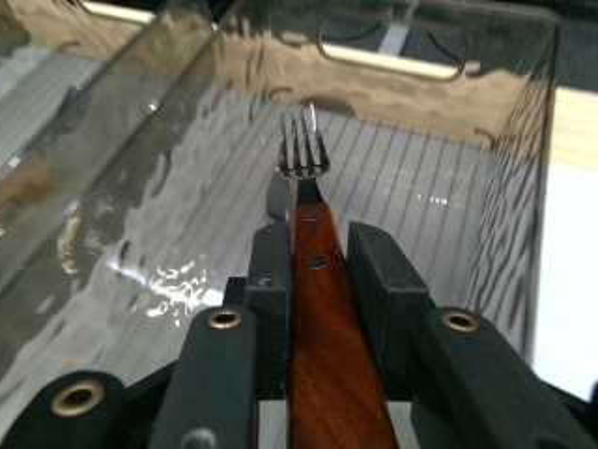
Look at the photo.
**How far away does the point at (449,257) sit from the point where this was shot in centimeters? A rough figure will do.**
It's roughly 21 centimetres from the lens.

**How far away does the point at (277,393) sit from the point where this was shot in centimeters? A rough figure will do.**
It's roughly 8 centimetres from the lens.

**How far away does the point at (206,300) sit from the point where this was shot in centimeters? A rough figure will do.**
It's roughly 20 centimetres from the lens.

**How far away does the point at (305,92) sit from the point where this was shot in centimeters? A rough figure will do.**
It's roughly 27 centimetres from the lens.

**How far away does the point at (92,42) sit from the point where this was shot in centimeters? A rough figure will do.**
It's roughly 31 centimetres from the lens.

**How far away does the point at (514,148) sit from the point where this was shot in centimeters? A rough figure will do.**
It's roughly 20 centimetres from the lens.

